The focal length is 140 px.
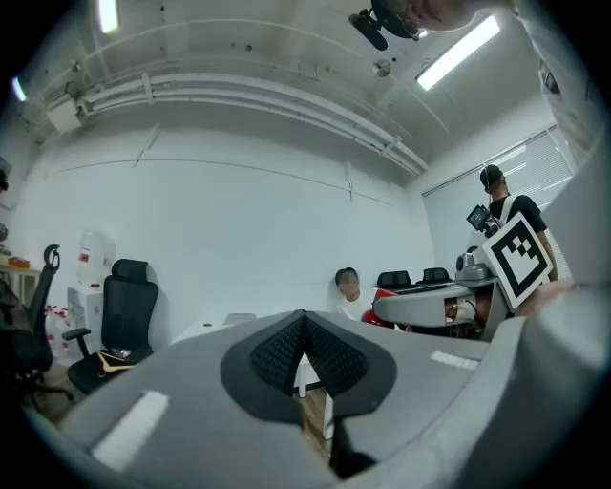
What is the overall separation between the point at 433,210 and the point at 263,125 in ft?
9.334

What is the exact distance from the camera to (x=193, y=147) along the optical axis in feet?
3.673

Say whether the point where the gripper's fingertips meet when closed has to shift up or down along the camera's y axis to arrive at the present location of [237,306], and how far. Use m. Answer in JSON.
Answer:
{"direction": "down", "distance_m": 0.445}

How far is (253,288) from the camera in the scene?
1.082m

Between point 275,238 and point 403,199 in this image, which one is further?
point 403,199

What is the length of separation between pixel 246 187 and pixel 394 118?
2.434 m

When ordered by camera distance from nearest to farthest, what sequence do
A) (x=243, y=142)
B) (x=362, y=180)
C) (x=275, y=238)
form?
1. (x=275, y=238)
2. (x=243, y=142)
3. (x=362, y=180)

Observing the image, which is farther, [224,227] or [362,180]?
[362,180]

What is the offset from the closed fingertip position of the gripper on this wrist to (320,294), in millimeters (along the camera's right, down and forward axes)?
(122, 433, 1169)

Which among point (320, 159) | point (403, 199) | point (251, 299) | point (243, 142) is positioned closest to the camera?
point (251, 299)

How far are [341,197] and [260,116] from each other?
159.1 centimetres

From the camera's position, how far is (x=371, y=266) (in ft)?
5.232

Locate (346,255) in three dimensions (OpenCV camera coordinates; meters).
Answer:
(0.422, 0.142, 1.491)

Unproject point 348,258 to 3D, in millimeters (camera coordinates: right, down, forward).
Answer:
(456, 174, 1496)

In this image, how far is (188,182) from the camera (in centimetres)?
104.7

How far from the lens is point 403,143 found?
2047 mm

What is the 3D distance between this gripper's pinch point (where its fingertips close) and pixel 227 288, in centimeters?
113.4

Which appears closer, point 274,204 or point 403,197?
point 274,204

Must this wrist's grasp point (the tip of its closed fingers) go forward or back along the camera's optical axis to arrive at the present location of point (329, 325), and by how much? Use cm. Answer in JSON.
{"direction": "back", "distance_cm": 2.6}

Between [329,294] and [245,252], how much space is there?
0.852 m

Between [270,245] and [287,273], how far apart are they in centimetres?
28.1

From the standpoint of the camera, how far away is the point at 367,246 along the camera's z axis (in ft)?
5.367

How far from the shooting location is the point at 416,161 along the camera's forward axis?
5.947 ft

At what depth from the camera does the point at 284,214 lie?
1339 millimetres

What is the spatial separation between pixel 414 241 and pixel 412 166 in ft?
4.189

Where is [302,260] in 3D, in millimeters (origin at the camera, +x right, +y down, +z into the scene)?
(-37, 165, 1296)

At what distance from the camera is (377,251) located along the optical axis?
5.540 feet
